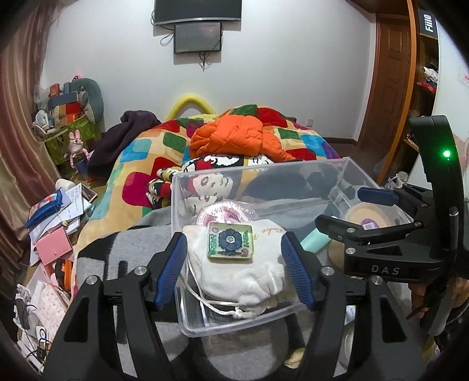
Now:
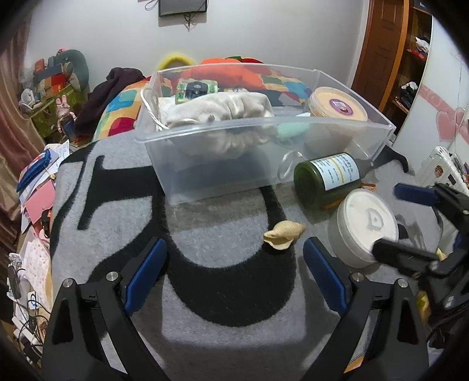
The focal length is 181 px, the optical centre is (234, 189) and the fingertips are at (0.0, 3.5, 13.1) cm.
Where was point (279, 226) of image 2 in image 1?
[296, 354]
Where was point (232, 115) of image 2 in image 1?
[271, 295]
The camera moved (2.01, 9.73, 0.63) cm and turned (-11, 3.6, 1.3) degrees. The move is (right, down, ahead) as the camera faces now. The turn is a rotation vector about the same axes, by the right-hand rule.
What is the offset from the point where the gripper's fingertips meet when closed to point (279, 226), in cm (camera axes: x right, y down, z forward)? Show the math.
Match in image 1: (296, 354)
Lens distortion: too large to triangulate
Depth by eye ≈ 12.5 cm
Right of the camera ≈ 3.2 cm
Down from the camera ≈ 2.7 cm
Offset = (right, down, depth) - fingertips = (3.2, 2.7, 12.5) - (0.0, 3.5, 13.1) = (3.2, -0.8, -0.6) cm
If I closed now, would that point be between the fingertips? maybe
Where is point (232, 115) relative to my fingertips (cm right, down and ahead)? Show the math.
Match in image 1: (271, 295)
Lens distortion: too large to triangulate
Depth by eye ≈ 11.3 cm
Right of the camera ≈ -0.1 cm
Down from the camera ≈ -4.9 cm
Offset = (right, down, depth) - fingertips = (-0.1, -4.9, 11.3) - (0.0, 3.5, 13.1) = (-0.1, -8.4, -1.8) cm
If I closed now, would that point be between the fingertips? no
